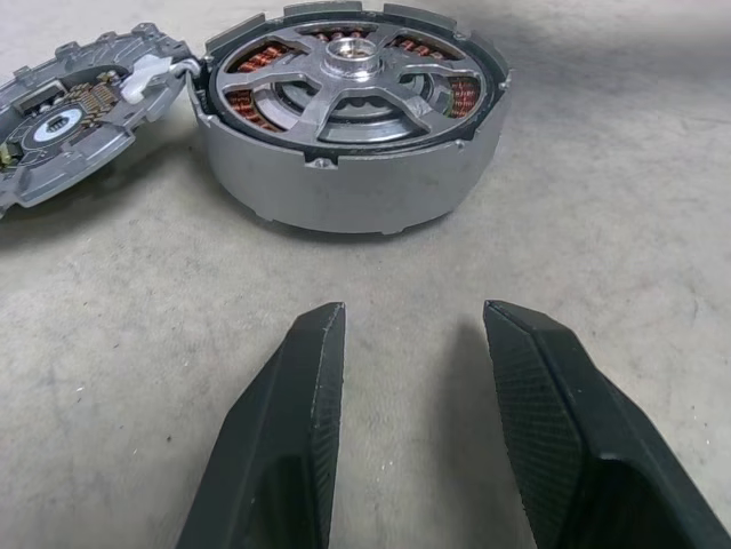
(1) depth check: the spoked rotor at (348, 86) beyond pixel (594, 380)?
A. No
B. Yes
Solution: B. Yes
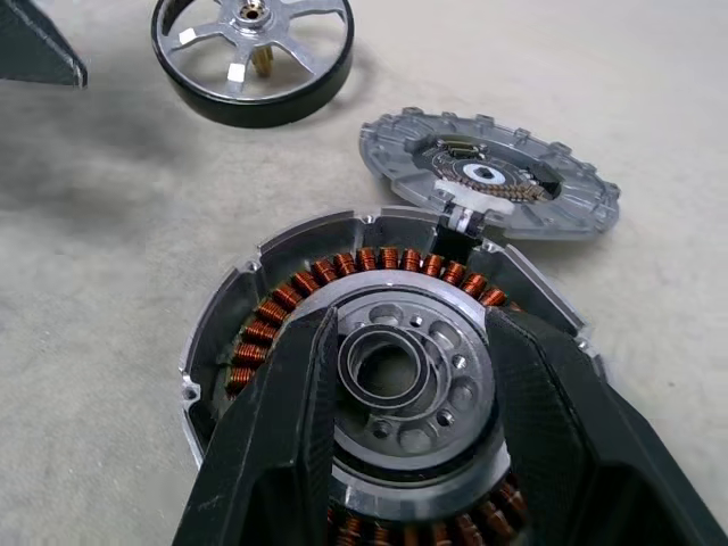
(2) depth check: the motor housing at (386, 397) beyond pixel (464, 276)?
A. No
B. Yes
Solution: A. No
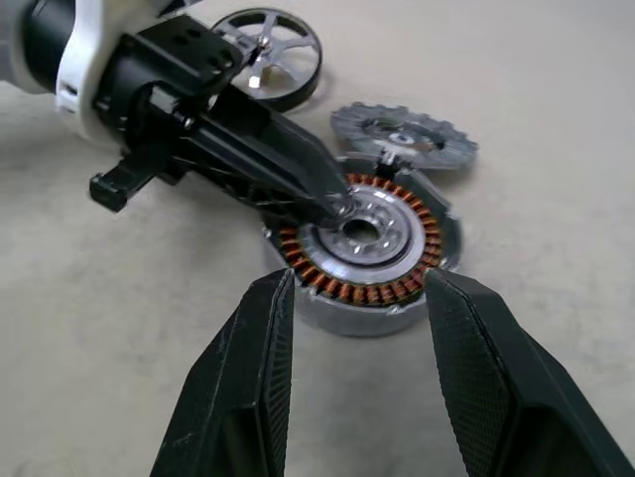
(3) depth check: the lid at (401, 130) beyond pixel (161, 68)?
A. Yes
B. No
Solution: A. Yes
